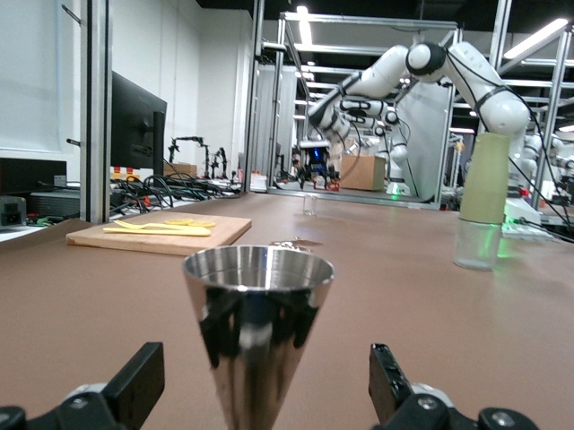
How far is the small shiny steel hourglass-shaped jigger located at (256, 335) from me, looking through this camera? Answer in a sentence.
The range from the camera to the small shiny steel hourglass-shaped jigger located at (256, 335) is 4.8 in.
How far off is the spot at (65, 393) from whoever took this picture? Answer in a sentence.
From the lens, the spot at (65, 393) is about 8.4 in away.
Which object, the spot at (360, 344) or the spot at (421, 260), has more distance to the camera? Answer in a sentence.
Of the spot at (360, 344) and the spot at (421, 260), the more distant from the viewpoint is the spot at (421, 260).
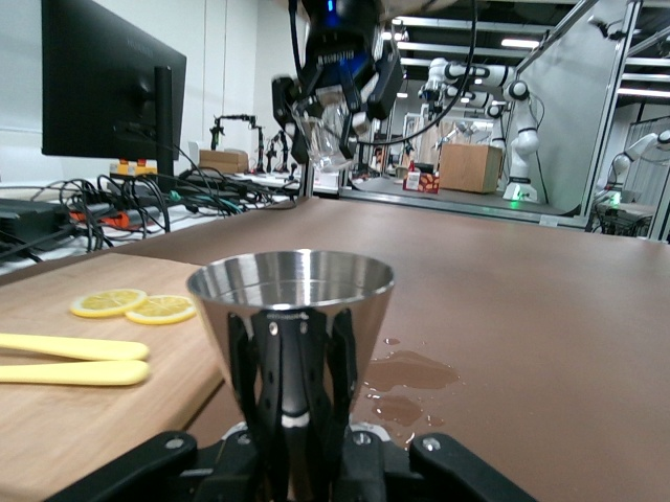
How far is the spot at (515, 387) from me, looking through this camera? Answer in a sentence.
The range from the camera to the spot at (515, 387) is 12.4 in.
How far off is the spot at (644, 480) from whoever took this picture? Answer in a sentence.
From the lens, the spot at (644, 480) is about 9.1 in away.
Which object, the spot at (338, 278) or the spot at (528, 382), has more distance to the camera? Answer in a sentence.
Of the spot at (338, 278) and the spot at (528, 382), the more distant from the viewpoint is the spot at (528, 382).
